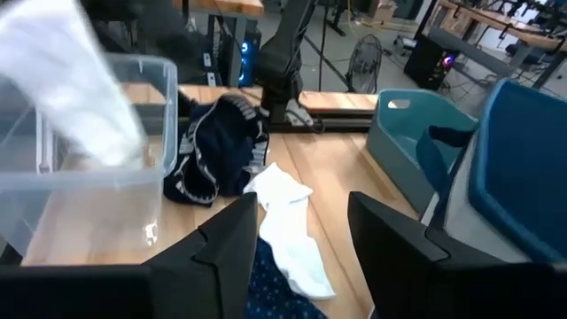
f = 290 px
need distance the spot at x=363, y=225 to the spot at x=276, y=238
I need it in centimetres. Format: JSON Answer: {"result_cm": 32.1}
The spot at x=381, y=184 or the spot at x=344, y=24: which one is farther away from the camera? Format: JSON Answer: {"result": "spot at x=344, y=24"}
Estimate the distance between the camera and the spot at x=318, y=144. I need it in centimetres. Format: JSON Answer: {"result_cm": 60.2}
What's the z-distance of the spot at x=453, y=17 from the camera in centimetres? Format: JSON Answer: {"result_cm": 303.7}
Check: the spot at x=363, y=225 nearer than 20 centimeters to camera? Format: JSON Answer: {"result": true}
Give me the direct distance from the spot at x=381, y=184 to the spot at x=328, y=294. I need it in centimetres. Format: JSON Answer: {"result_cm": 25.8}
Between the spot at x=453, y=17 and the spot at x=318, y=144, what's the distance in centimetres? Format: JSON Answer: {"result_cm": 333.6}
